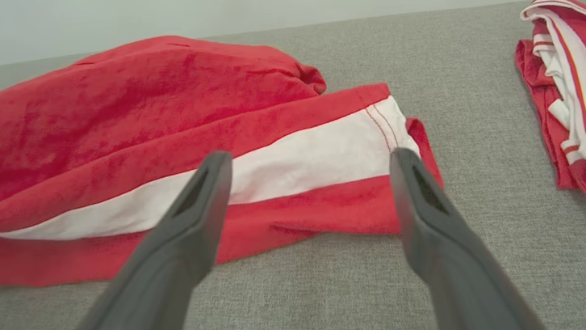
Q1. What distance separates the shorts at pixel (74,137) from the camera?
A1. Around 228 millimeters.

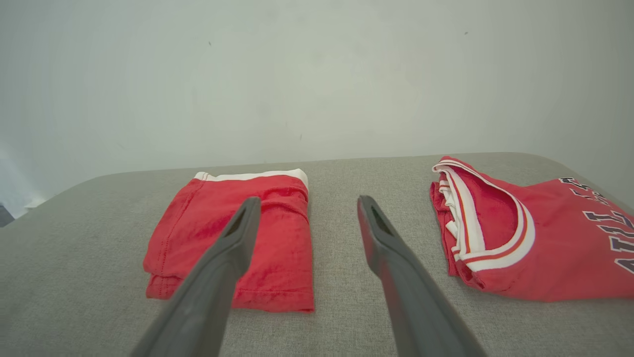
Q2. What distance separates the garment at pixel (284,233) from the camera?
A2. Around 246 millimeters.

